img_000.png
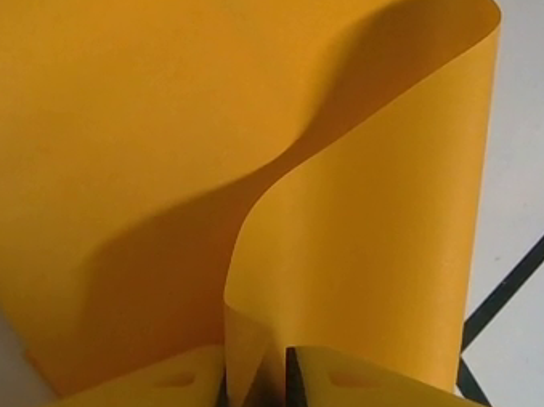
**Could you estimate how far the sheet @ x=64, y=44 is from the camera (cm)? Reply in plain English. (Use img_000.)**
Looks like 8.7 centimetres.

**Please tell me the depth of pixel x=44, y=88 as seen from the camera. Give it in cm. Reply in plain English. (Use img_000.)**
Close to 8.6 centimetres.

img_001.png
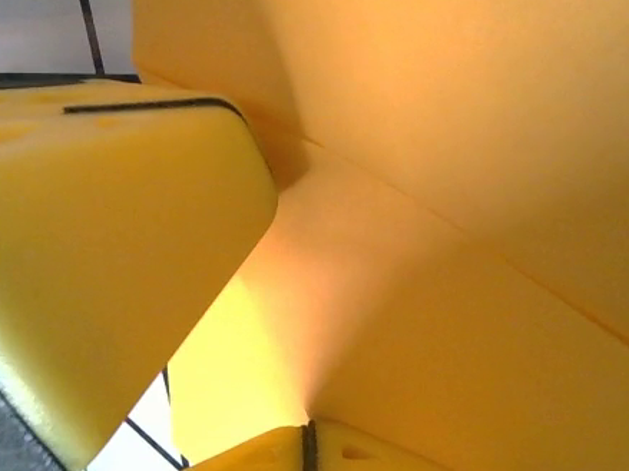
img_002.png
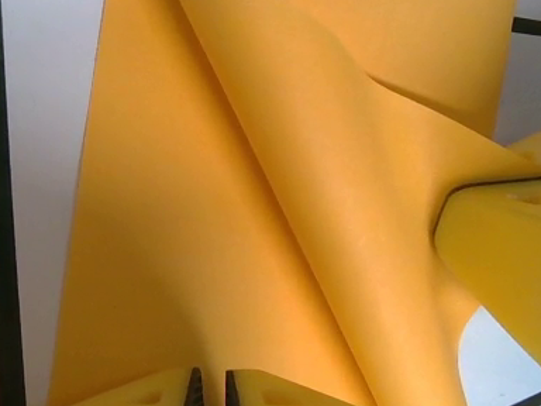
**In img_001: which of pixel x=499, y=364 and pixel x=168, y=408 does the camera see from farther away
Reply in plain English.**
My answer is pixel x=168, y=408.

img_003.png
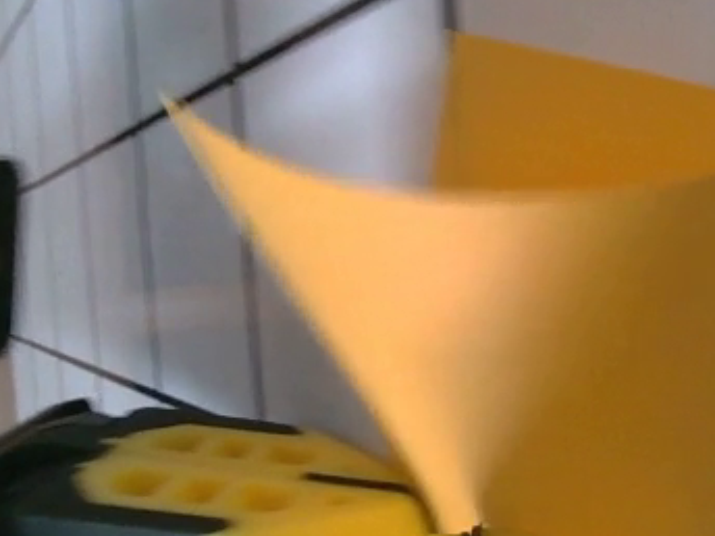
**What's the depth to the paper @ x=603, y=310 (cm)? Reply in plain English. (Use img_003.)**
Around 9.3 centimetres.

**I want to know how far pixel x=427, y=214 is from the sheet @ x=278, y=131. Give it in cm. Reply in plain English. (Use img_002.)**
Close to 4.3 centimetres.

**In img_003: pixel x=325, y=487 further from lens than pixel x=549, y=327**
Yes.

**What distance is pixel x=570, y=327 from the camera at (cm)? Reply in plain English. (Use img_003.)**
I'd estimate 9.6 centimetres.

